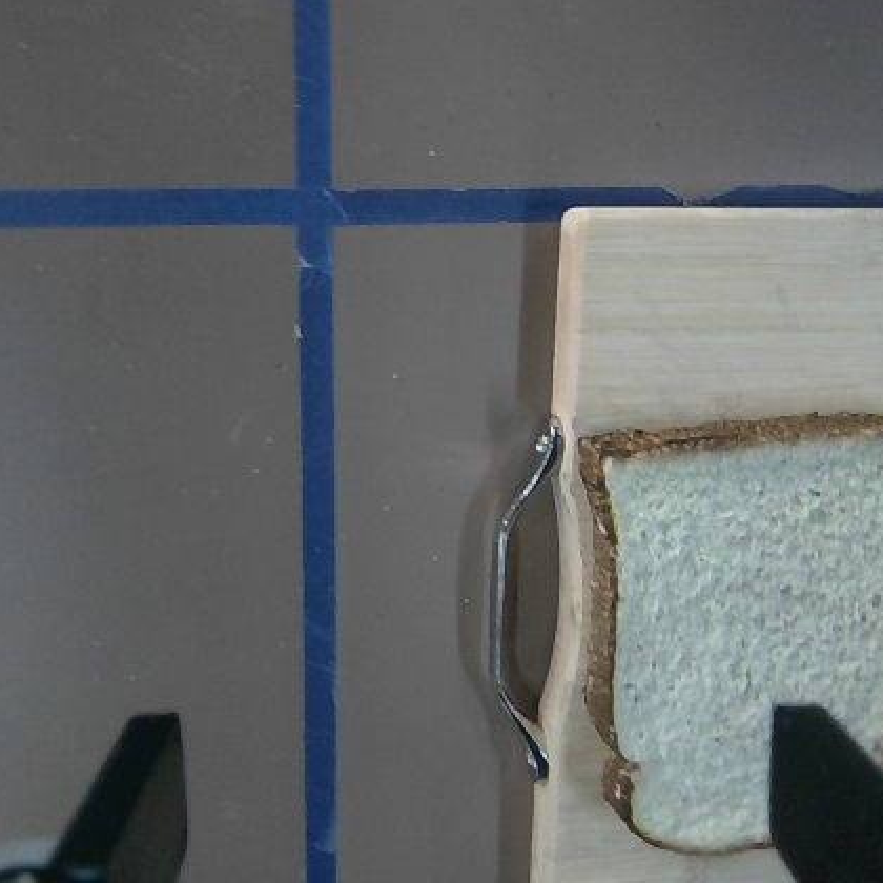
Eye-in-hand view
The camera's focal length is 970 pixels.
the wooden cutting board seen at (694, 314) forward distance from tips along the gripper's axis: 129 millimetres
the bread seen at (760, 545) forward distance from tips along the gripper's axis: 129 millimetres
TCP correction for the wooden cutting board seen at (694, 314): 74 millimetres to the right, then 66 millimetres up
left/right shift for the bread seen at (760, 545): 95 millimetres to the right
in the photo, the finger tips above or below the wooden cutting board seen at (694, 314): below
